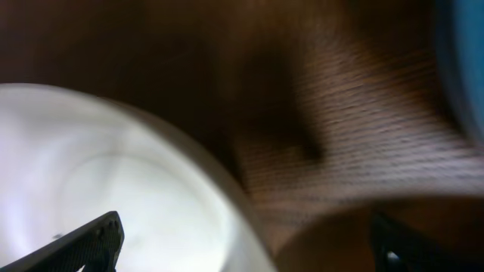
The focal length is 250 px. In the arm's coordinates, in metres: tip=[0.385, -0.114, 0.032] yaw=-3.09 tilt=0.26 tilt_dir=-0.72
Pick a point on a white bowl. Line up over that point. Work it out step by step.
White bowl: at (96, 159)
Going straight down, the gripper lands at: (254, 182)
Offset right in the image ≈ -0.098 m
Offset up in the image ≈ 0.005 m
Image right, in the arm's axes = (cos(yaw), sin(yaw)) = (cos(-3.09), sin(-3.09)) = (-0.999, -0.052)
Image up, in the arm's axes = (-sin(yaw), cos(yaw)) = (0.052, -0.999)
Move = offset right · image right + offset up · image up = -0.098 · (-0.999, -0.052) + 0.005 · (0.052, -0.999) = (0.098, 0.000) m
New position = tip + move = (0.385, -0.114) + (0.098, 0.000) = (0.483, -0.114) m
Length of the move = √(0.098² + 0.000²) = 0.098 m
Already lined up (within 0.02 m)? 0.098 ≥ 0.02, so no
